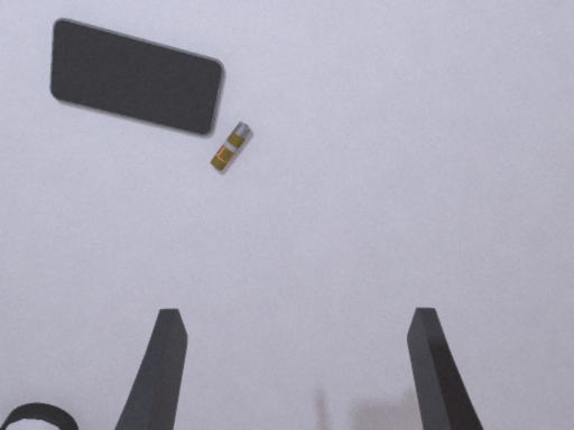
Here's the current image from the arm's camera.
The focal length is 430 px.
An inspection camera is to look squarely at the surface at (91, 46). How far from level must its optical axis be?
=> 90°
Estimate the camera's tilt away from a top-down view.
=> 23°
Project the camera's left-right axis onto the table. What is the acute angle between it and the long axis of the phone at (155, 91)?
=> 15°
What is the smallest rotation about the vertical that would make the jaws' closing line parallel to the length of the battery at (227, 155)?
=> 51°
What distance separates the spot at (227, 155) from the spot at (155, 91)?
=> 3.4 inches
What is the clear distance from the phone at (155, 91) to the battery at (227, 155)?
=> 0.6 inches
